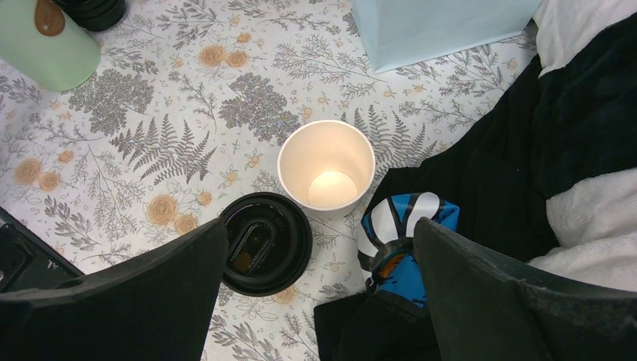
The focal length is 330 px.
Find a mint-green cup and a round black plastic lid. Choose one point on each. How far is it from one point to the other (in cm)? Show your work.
Mint-green cup: at (49, 49), depth: about 43.2 cm
Round black plastic lid: at (264, 218), depth: about 27.2 cm
Difference in the image plane: about 38.0 cm
Depth difference = 43.2 - 27.2 = 16.0 cm
Straight-line distance = sqrt(difference in the image plane^2 + depth difference^2) = sqrt(38.0^2 + 16.0^2) = 41.2 cm
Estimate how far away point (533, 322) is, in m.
0.065
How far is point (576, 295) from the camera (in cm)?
5.7
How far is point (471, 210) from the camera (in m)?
0.325
